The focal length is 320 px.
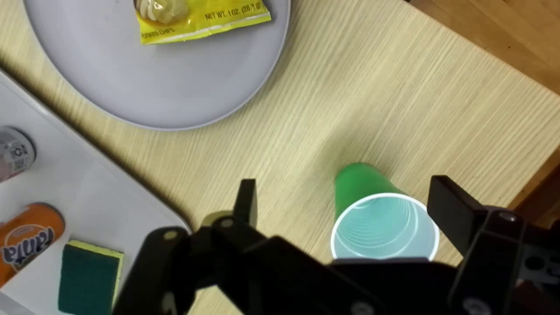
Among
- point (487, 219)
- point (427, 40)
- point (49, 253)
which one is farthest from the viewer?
point (49, 253)

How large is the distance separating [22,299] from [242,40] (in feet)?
1.555

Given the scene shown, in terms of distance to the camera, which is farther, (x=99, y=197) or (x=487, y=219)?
(x=99, y=197)

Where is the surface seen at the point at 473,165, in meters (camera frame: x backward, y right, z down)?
(-0.370, 0.220, 0.009)

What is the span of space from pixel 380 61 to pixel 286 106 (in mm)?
109

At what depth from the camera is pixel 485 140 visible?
1.180 feet

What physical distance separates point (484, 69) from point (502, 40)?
0.928 m

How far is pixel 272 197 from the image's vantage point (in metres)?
0.393

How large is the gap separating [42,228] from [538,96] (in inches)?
22.49

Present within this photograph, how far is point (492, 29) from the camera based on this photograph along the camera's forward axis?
3.421 ft

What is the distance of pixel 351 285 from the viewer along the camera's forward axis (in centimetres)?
7.8

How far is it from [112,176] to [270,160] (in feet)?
0.628

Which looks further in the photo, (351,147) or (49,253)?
(49,253)

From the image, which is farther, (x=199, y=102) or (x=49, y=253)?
(x=49, y=253)

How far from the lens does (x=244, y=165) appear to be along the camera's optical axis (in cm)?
38.1

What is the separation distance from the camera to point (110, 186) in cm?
39.1

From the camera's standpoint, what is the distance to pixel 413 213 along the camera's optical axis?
30.1 cm

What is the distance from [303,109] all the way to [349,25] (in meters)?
0.097

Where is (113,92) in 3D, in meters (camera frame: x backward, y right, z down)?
(-0.353, -0.185, -0.071)

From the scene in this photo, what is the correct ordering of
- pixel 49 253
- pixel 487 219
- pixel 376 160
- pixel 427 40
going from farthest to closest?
pixel 49 253 → pixel 376 160 → pixel 427 40 → pixel 487 219

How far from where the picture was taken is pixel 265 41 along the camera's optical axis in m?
0.329

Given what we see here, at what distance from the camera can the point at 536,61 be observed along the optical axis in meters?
1.074

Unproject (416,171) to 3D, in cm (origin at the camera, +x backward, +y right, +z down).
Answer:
(-37.6, 15.8, 1.6)
